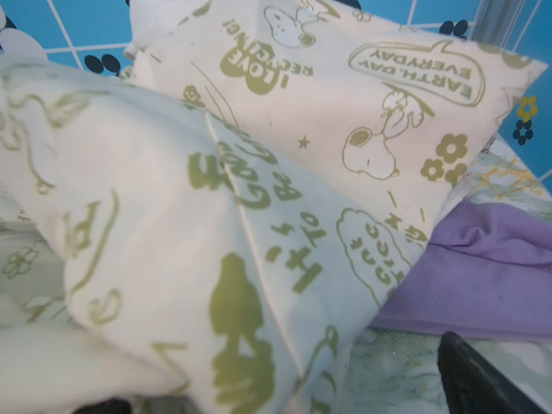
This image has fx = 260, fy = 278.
**Question:** Does the hand's line of travel pass the lavender cloth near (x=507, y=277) at a distance of 2 inches or less?
[1] No
[2] Yes
**Answer:** 1

**Question:** The lavender cloth: still ahead of the fingertips after they advance 1 inch in the direction they face?
[1] No
[2] Yes
**Answer:** 2

**Question:** In this image, is the large cream printed fabric near (x=380, y=102) less than 2 inches from the tips of the fingers?
[1] No
[2] Yes
**Answer:** 1

